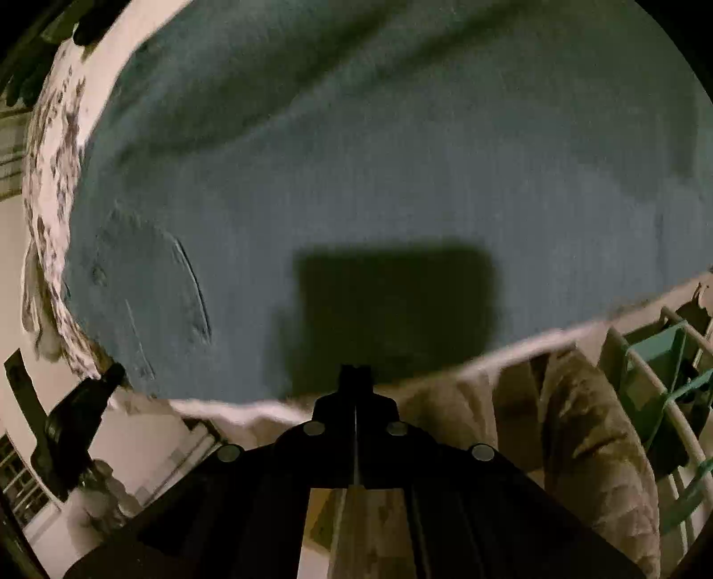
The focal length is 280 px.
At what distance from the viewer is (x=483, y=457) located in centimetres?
5.8

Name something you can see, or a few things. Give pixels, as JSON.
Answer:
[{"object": "brown quilted garment", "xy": [588, 437]}, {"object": "denim", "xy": [357, 178]}]

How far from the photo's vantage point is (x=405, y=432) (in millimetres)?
73

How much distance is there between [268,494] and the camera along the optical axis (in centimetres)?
4.9

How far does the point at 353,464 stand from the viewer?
0.065 meters

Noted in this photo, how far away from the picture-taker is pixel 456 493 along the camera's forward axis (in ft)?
0.161

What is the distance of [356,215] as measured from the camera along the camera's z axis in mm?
95

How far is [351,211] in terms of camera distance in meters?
0.095
